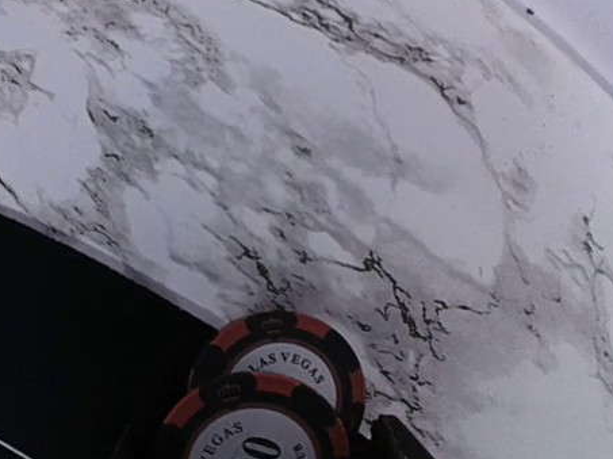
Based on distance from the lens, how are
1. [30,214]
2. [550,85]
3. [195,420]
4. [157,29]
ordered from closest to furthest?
[195,420]
[30,214]
[157,29]
[550,85]

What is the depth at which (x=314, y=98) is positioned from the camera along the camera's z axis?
134 millimetres

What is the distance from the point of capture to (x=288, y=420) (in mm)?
87

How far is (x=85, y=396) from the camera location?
0.096 meters

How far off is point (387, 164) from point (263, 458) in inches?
3.45

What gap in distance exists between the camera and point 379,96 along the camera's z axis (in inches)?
5.54

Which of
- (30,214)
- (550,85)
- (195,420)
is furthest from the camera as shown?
(550,85)

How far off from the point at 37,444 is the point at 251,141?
0.316 feet

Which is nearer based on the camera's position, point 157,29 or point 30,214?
point 30,214

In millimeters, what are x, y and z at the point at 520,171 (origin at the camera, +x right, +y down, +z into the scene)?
(74, -19, 150)

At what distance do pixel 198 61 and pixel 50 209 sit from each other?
0.195 ft

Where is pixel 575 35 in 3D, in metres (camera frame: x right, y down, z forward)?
(0.136, -0.092, 0.192)

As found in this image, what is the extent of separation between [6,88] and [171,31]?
5.2 cm

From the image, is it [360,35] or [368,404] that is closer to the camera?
[368,404]

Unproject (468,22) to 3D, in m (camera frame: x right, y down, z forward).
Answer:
(0.065, -0.079, 0.162)

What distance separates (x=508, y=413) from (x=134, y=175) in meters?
0.128

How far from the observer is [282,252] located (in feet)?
0.394

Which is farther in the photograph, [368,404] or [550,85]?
[550,85]

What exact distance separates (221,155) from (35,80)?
5.9 centimetres

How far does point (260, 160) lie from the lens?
0.125m

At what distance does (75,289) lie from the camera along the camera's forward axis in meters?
0.101

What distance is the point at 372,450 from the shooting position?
0.099 metres

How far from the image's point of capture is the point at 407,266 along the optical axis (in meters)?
0.129
